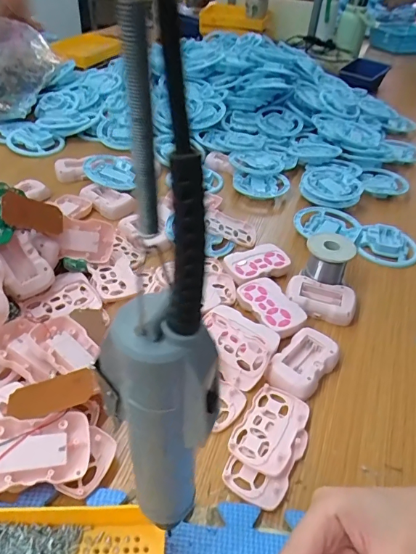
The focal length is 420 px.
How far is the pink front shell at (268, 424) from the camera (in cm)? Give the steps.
Edge pixels: (287, 393), (250, 467)
True size ≈ 7.9 cm
Size in pixels = √((287 - 250)² + (467 - 393)²) = 83 px
Depth = focal length · true size / size in pixels = 420 · 7.9 / 83 = 40.0 cm
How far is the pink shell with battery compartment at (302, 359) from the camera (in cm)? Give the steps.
Edge pixels: (325, 335), (281, 390)
True size ≈ 7.6 cm
Size in pixels = √((325 - 281)² + (390 - 335)²) = 70 px
Depth = focal length · true size / size in pixels = 420 · 7.6 / 70 = 45.6 cm
